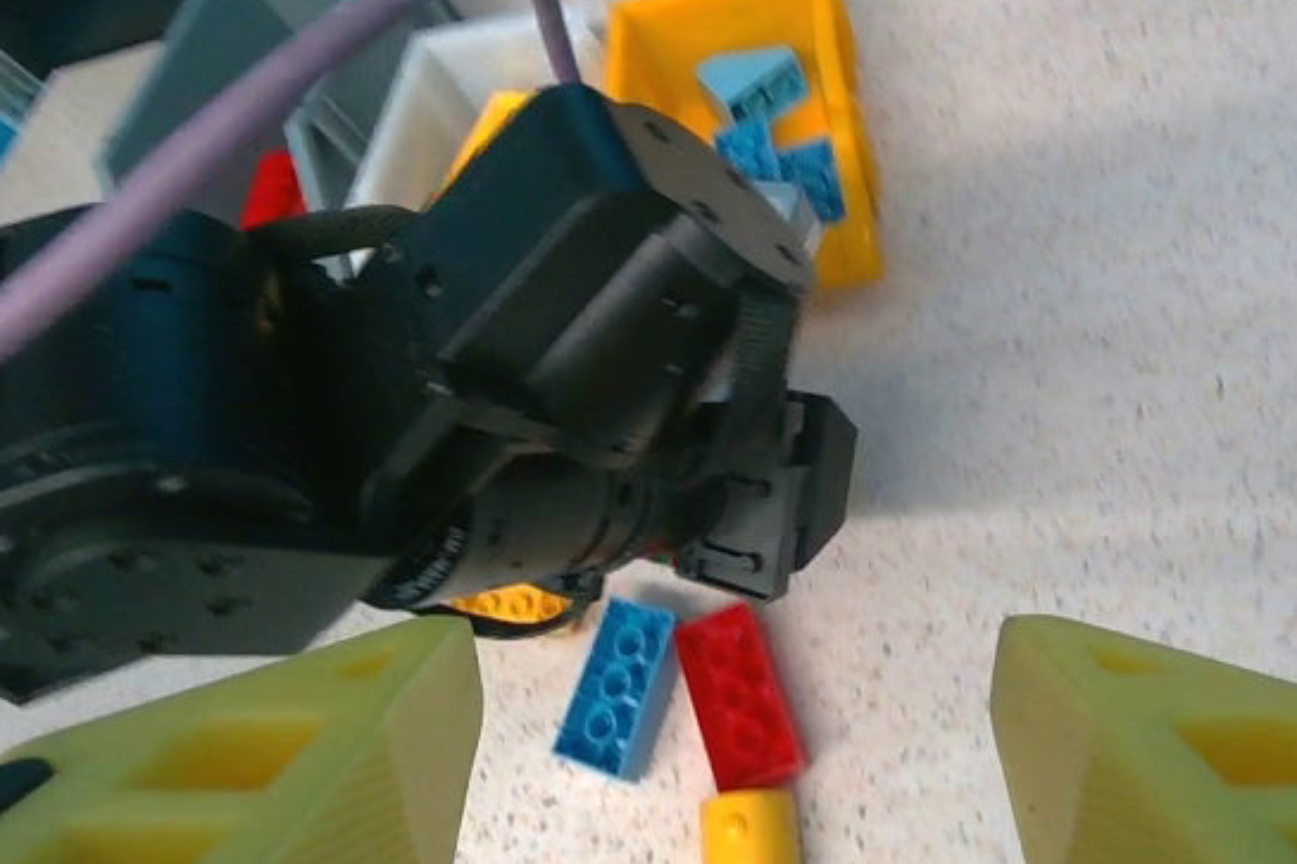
The length of the blue brick at pixel (617, 705) is what? In millimeters, please. 62 millimetres
Would a ruler show the blue brick at pixel (617, 705) as wider than 21 millimetres? Yep
How far apart, point to point, are the blue brick at pixel (617, 705) and the yellow lego at pixel (750, 841)? In millimeters, please. 76 millimetres
